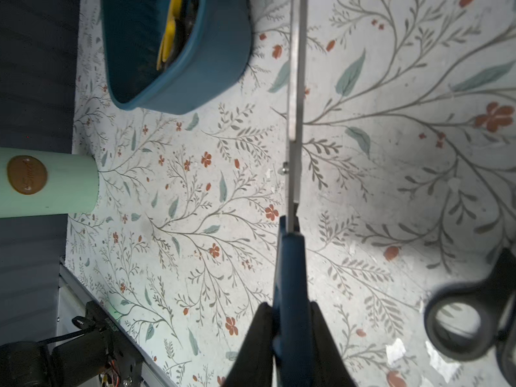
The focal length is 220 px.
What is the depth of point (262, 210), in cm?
20.5
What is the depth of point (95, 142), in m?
0.410
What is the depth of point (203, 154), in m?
0.249
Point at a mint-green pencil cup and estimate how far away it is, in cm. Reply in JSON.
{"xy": [41, 183], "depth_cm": 33.8}
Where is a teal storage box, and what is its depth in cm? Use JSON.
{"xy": [208, 65], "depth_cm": 18.4}
